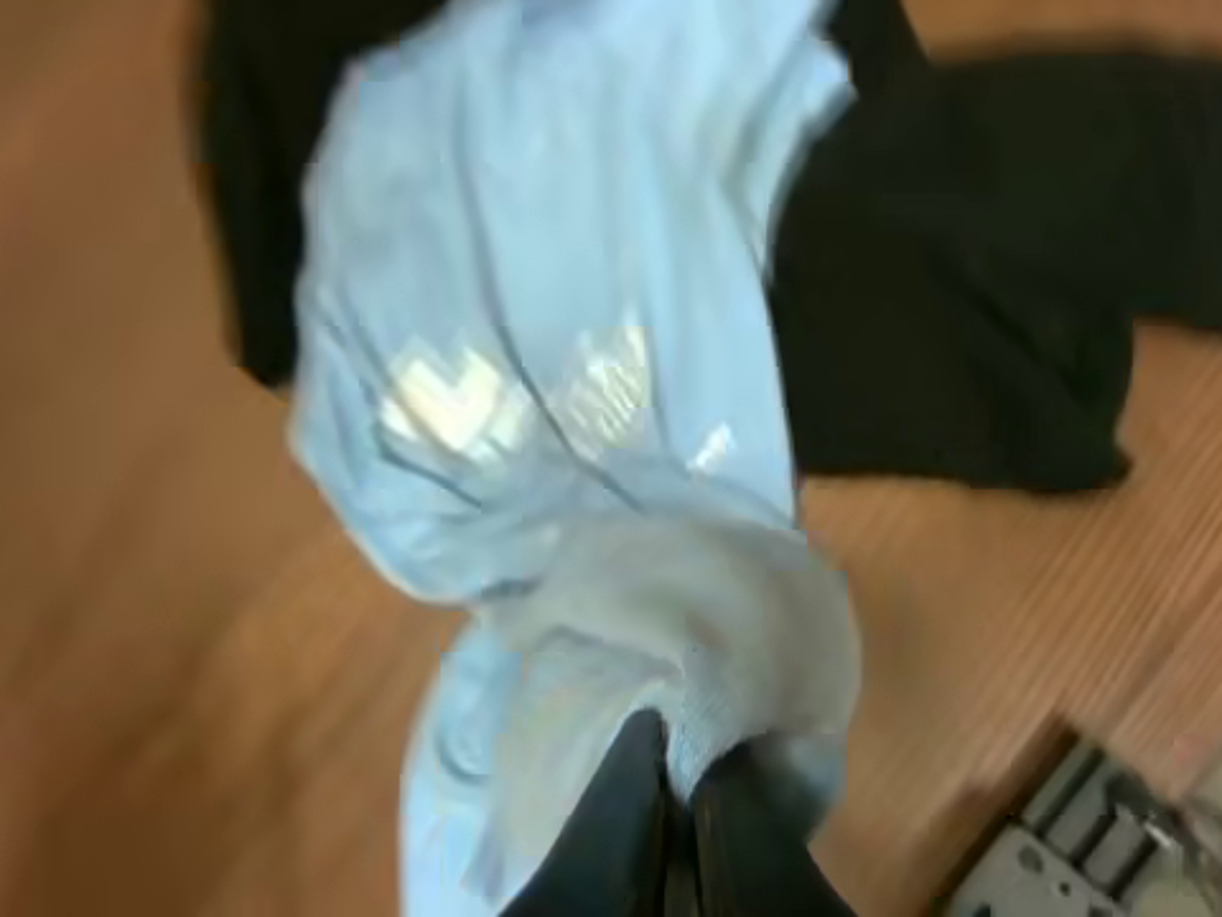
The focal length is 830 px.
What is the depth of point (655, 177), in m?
0.44
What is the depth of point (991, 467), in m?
0.40
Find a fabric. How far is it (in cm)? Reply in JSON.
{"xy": [568, 138], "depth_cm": 44.7}
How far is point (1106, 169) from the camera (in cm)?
40.5
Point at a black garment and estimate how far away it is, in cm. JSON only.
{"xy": [1009, 217], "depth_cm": 40.5}
